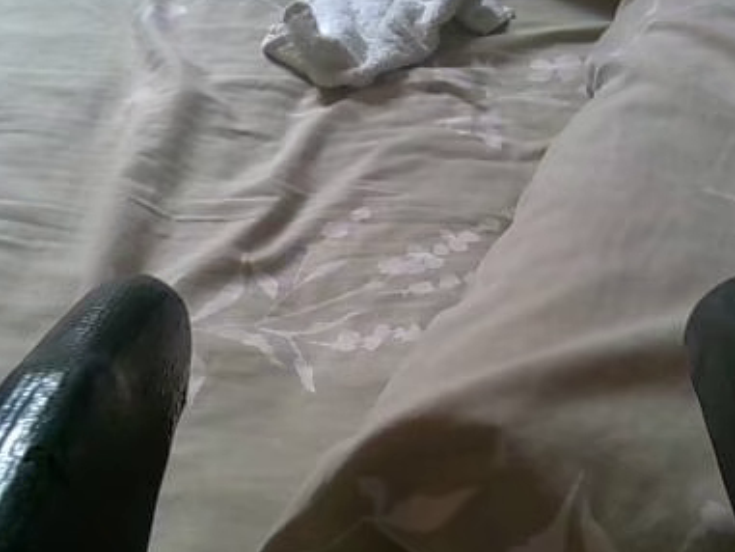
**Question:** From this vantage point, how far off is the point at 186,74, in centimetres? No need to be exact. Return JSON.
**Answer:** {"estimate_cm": 56}

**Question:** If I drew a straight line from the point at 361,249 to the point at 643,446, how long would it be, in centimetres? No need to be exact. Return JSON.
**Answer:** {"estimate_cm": 25}

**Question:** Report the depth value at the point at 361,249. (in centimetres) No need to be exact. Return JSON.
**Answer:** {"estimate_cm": 45}

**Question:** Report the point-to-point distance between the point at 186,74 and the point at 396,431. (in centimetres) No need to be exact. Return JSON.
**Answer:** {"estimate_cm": 39}

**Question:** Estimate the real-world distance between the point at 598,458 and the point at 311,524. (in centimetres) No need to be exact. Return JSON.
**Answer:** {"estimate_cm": 10}

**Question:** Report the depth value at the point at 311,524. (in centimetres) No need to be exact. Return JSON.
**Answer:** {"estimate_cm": 27}

